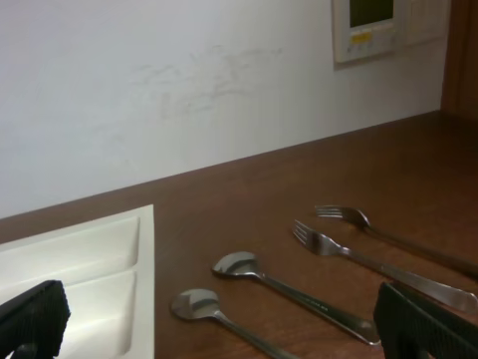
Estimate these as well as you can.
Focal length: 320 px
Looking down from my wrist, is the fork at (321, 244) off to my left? no
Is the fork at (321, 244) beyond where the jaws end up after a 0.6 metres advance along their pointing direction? no
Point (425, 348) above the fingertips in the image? no
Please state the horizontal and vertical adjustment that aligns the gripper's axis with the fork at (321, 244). right: 0.117 metres, down: 0.151 metres
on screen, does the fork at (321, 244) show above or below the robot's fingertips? above
